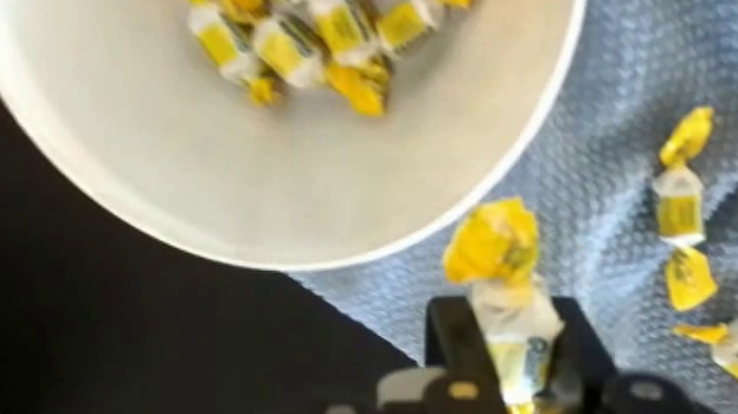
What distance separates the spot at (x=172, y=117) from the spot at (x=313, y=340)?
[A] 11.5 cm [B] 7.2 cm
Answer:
A
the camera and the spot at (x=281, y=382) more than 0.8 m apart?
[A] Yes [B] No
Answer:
B
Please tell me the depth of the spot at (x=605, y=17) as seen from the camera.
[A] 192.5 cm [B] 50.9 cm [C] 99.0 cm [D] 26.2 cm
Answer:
D
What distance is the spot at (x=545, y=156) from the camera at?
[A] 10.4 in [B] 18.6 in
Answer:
A
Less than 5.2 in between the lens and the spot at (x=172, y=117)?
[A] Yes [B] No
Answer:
B
